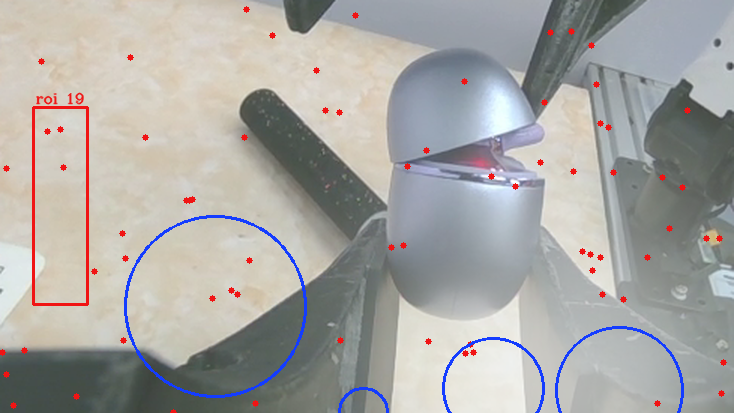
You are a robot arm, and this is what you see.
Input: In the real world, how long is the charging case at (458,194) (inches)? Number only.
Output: 1.9
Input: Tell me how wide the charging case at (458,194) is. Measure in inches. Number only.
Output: 1.0
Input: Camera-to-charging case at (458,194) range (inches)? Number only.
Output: 4.1
